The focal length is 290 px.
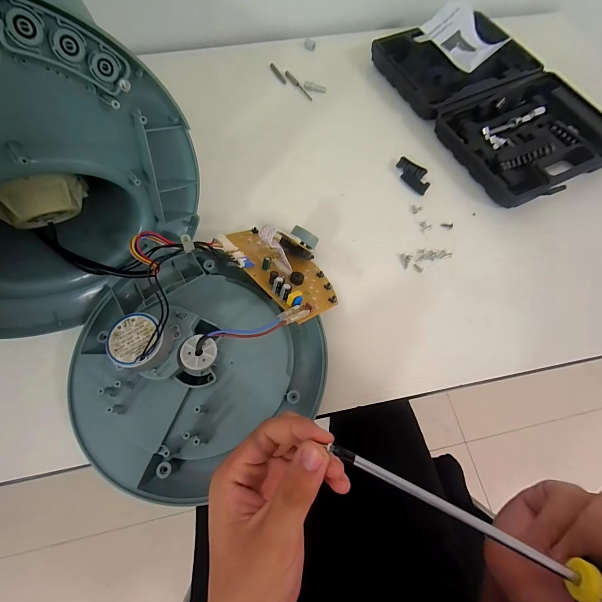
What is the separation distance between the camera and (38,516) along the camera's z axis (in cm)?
98.0

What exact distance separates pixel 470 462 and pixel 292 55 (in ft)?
3.799

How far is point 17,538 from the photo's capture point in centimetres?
92.8

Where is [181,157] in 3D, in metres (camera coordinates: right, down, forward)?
(-0.111, -0.132, 0.270)

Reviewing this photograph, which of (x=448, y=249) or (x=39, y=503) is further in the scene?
(x=39, y=503)

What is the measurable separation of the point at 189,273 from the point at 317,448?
0.251m

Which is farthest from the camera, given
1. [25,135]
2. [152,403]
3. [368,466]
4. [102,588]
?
[102,588]

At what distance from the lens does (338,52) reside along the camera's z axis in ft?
1.563

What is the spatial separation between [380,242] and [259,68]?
13.79 inches

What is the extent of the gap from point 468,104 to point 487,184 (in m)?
0.125

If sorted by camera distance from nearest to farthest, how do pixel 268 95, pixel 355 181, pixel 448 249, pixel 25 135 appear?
pixel 25 135
pixel 448 249
pixel 355 181
pixel 268 95

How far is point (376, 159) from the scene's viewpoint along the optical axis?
0.401 metres

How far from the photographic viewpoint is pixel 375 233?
0.363m

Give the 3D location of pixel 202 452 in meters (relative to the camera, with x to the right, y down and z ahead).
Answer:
(-0.087, 0.134, 0.258)

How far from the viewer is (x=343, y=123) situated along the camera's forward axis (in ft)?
1.400

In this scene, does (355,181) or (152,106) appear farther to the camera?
(355,181)

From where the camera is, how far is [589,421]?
1164 millimetres

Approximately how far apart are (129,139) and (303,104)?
293 mm

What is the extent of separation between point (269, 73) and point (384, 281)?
0.379 metres

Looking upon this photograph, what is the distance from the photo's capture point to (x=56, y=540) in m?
1.042

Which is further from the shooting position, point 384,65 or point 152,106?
point 384,65

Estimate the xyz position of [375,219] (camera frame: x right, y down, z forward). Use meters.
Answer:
(0.095, -0.103, 0.370)

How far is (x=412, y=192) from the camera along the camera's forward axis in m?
0.382
